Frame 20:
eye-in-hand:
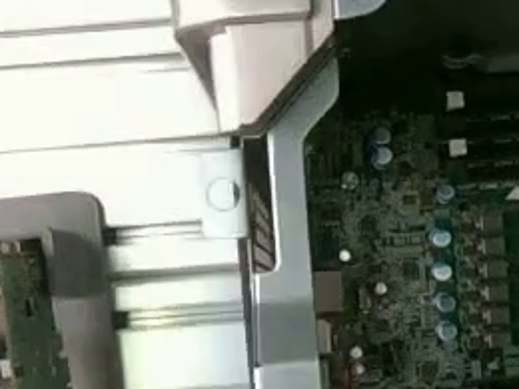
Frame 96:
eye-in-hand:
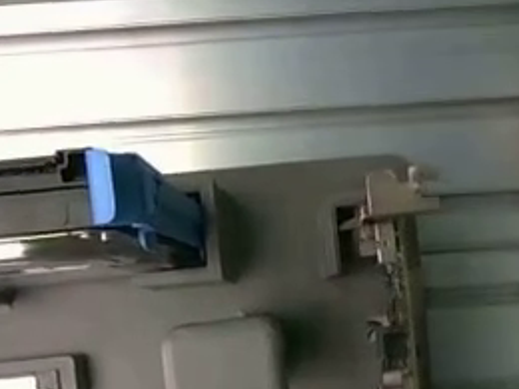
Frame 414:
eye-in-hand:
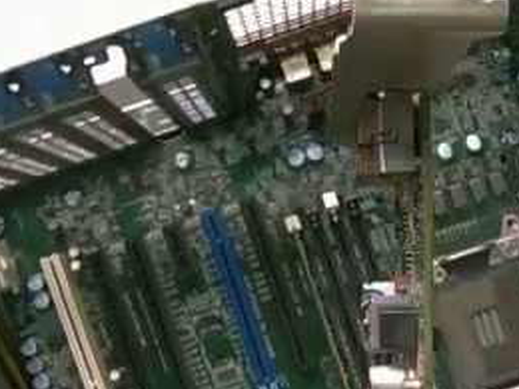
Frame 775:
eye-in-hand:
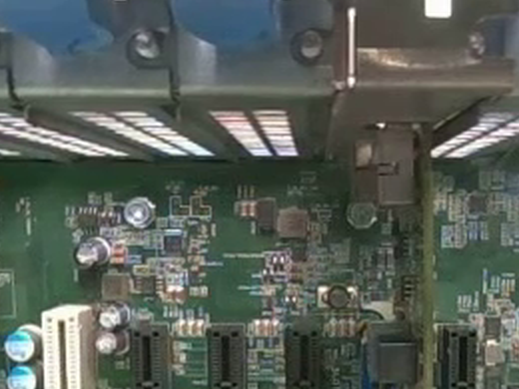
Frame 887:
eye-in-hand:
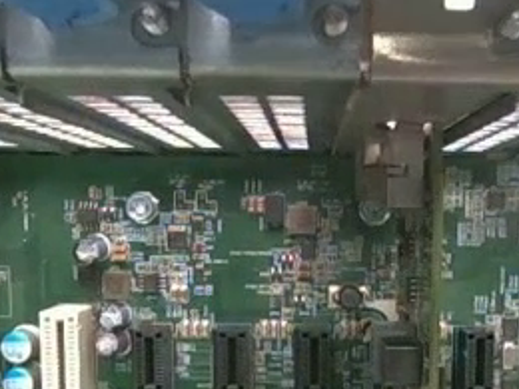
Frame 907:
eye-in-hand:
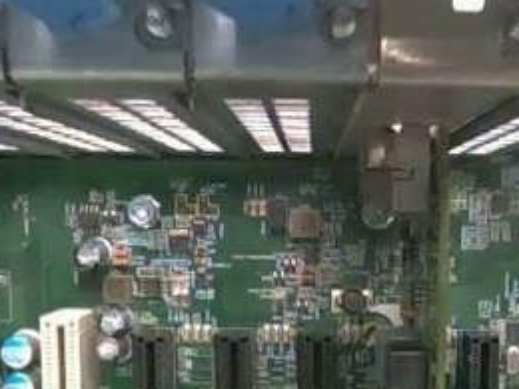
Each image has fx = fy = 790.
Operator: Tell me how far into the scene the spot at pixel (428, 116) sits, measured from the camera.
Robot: around 0.120 meters
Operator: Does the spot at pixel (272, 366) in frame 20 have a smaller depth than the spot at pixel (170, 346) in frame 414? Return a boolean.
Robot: true
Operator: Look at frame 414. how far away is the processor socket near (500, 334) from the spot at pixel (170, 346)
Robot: around 0.169 meters
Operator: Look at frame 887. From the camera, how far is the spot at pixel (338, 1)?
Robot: around 0.093 meters
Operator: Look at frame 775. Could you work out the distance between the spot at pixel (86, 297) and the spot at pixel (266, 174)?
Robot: around 0.058 meters
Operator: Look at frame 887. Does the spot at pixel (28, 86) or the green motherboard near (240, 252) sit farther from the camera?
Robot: the green motherboard near (240, 252)
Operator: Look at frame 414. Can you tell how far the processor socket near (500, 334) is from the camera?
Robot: around 0.389 meters
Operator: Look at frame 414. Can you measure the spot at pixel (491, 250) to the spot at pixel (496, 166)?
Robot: around 0.043 meters
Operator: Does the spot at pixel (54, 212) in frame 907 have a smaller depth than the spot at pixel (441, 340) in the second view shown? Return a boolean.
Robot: true
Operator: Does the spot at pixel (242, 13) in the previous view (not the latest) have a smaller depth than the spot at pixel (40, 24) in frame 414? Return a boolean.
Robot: true
